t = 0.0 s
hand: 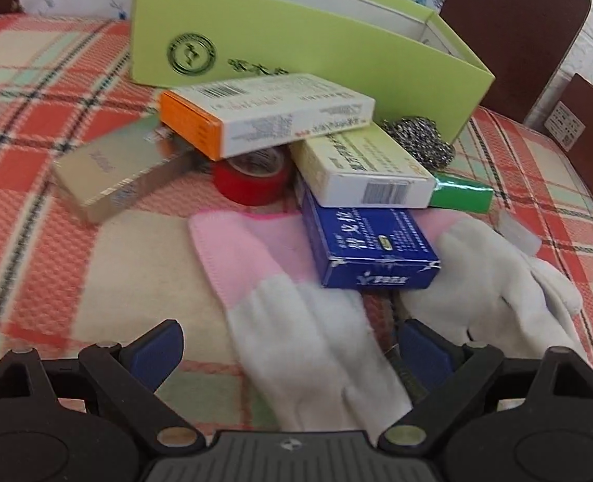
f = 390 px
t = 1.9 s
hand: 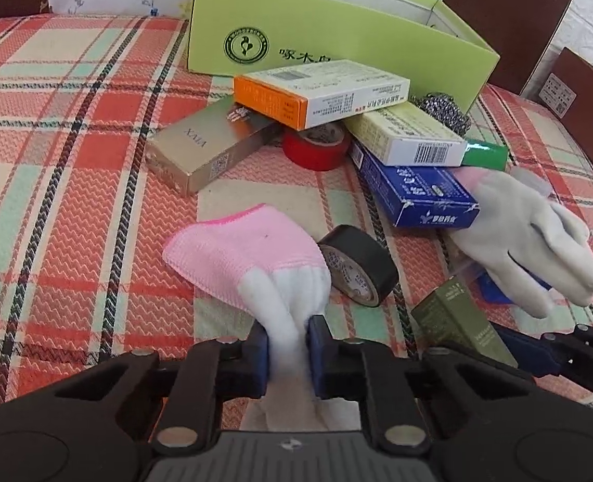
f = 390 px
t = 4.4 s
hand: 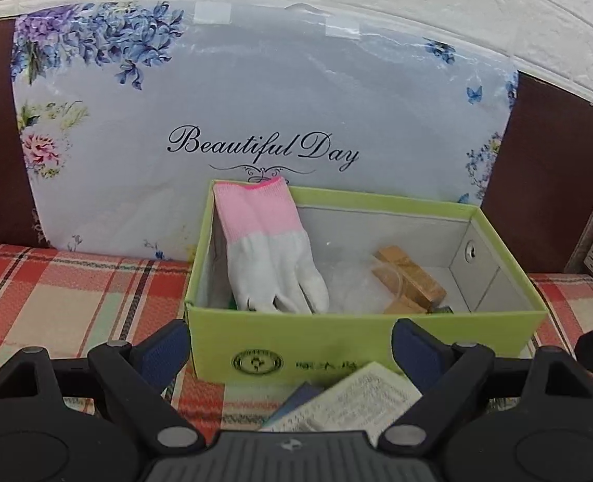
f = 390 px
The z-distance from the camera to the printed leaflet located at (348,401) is 239 mm.
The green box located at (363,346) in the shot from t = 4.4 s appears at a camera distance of 261 mm.
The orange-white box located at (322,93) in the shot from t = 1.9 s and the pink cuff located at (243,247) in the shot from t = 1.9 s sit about 108 mm from each other.
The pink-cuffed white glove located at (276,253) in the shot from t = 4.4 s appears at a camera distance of 328 mm.
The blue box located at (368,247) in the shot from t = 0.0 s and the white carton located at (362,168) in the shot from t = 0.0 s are 43 mm apart.
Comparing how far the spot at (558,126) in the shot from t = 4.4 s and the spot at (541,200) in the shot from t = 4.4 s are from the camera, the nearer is the spot at (558,126) in the shot from t = 4.4 s.
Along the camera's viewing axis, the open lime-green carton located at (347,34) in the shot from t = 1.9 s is 281 mm out.
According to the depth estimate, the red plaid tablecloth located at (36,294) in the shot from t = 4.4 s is 316 mm from the camera.
